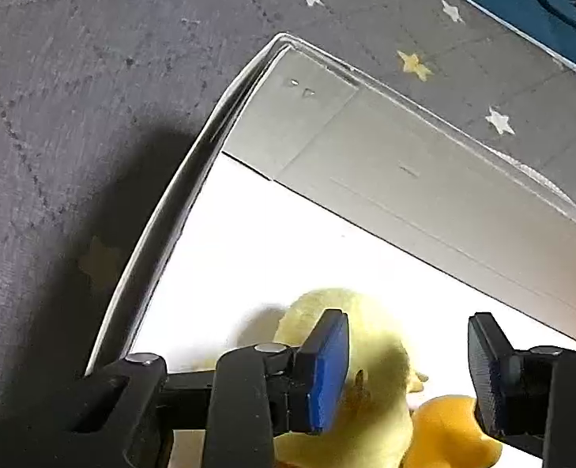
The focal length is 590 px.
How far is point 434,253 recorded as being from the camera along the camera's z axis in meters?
0.268

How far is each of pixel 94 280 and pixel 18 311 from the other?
0.102 ft

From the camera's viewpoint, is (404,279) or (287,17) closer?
(404,279)

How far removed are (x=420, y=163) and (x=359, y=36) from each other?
0.157 m

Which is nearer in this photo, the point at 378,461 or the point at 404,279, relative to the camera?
the point at 378,461

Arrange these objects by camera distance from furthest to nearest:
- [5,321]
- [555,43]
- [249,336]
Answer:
[555,43] → [249,336] → [5,321]

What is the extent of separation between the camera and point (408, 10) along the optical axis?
0.401m

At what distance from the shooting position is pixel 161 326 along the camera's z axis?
0.659ft

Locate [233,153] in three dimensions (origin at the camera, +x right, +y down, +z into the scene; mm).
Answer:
(-23, -33, 247)

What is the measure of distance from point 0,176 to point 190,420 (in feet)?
0.484

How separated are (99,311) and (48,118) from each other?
0.271 feet

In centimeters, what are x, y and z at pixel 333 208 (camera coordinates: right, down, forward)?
(2.0, -1.1, 25.9)

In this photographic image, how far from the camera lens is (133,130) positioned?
0.241 m

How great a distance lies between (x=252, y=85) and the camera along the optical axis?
18.3 cm

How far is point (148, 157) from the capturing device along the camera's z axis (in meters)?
0.238

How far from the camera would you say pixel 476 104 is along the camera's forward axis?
1.247ft

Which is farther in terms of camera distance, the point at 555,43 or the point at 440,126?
the point at 555,43

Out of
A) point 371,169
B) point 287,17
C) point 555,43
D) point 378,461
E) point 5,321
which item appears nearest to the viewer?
point 378,461

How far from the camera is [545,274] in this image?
26.4 centimetres

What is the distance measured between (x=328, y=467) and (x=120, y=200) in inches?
5.04

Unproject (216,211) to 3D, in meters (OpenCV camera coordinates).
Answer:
(-0.029, -0.009, 0.235)

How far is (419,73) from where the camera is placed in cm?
36.4

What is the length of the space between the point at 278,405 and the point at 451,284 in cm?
18.9
